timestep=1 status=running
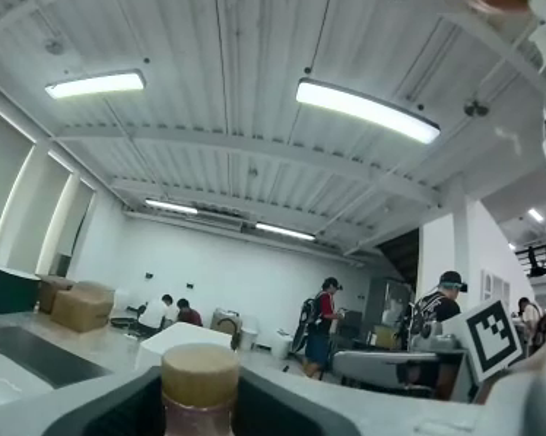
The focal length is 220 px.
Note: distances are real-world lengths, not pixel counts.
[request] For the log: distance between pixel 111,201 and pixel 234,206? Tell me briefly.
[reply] Best guess: 3.03 m.
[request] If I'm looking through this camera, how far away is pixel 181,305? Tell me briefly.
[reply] 3.62 m or so.
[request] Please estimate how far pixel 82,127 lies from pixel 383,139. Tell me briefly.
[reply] 3.95 m or so.
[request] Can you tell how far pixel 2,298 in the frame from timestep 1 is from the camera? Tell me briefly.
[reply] It's 1.22 m away.
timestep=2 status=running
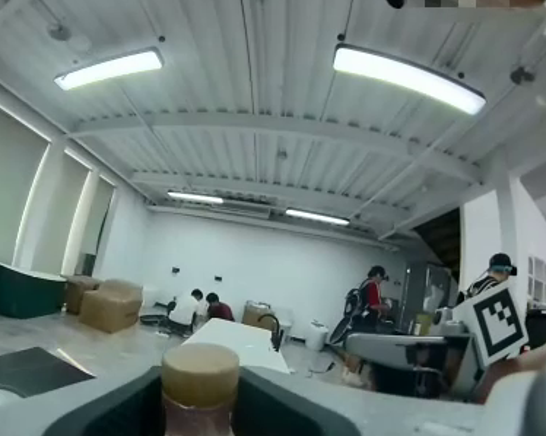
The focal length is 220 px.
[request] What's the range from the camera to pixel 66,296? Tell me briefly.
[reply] Estimated at 2.17 m.
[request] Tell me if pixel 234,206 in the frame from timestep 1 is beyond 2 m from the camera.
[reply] yes
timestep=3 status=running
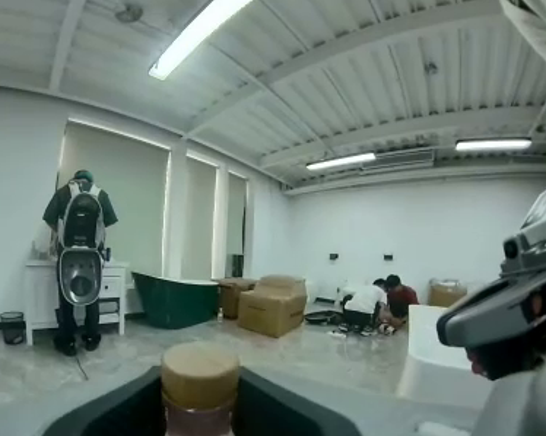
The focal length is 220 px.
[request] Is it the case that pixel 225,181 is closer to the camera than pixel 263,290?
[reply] no
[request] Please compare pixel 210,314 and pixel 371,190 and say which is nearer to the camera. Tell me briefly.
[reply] Pixel 210,314 is nearer the lens.
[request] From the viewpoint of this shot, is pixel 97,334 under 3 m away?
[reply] yes
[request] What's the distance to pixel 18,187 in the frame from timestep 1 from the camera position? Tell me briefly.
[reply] Roughly 1.87 m.
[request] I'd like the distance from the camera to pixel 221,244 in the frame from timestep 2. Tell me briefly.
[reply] 4.98 m or so.
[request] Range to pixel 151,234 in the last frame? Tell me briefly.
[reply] Around 2.80 m.
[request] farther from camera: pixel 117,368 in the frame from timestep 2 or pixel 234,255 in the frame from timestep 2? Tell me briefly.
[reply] Pixel 234,255 in the frame from timestep 2 is further.
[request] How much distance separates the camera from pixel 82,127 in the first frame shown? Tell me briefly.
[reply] 2.45 m from the camera.
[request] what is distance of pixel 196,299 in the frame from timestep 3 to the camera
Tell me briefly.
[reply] Roughly 2.53 m.
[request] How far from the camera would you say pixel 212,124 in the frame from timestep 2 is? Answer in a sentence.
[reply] Pixel 212,124 in the frame from timestep 2 sits about 2.46 m away.
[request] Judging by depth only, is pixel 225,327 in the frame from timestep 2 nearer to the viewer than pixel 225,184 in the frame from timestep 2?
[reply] yes
